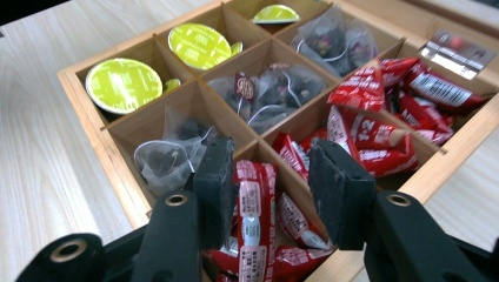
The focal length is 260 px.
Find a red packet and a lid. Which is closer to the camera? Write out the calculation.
Red packet: at (359, 93), depth ≈ 13.9 cm
Lid: at (124, 86), depth ≈ 19.3 cm
Comparison: 13.9 < 19.3
Closer: red packet
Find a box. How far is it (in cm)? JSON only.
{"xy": [117, 132], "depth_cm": 16.5}
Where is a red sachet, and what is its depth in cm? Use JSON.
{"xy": [452, 98], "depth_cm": 16.8}
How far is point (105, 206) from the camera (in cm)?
21.1
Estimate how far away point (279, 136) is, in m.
0.156
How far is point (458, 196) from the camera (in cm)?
19.6
